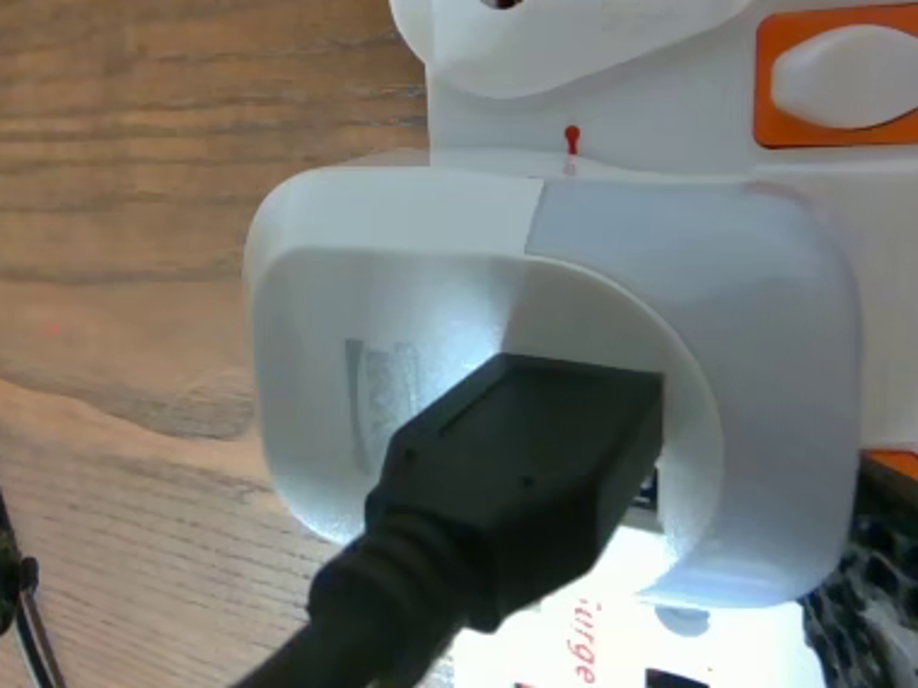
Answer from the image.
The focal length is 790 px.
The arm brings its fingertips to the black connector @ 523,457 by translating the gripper 12 millimeters right, 34 millimeters up and 27 millimeters back.
